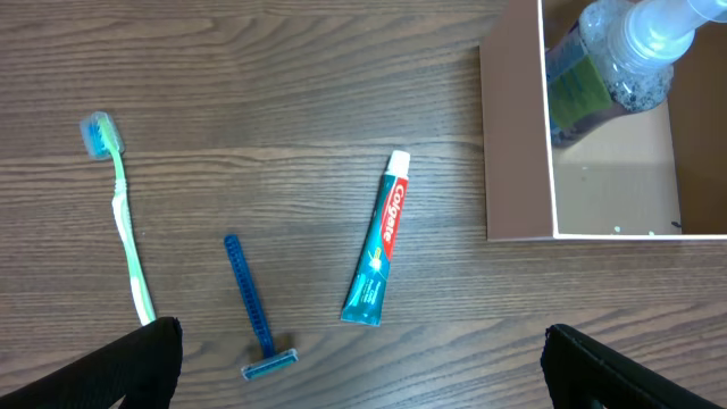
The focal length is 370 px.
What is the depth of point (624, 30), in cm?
22.7
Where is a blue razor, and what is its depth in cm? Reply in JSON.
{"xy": [276, 361], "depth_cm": 28.6}
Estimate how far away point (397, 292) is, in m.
0.314
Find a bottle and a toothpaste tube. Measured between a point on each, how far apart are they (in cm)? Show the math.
Bottle: pixel (609, 69), depth ≈ 24.0 cm
Toothpaste tube: pixel (361, 308), depth ≈ 30.1 cm
Difference across the image ≈ 23.8 cm
Depth difference = 30.1 − 24.0 = 6.1 cm
Straight-line distance = √(difference across the image² + depth difference²) = √(23.8² + 6.1²) = 24.6 cm
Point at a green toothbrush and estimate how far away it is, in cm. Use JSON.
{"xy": [105, 145], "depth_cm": 30.1}
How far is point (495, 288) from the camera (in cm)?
32.0
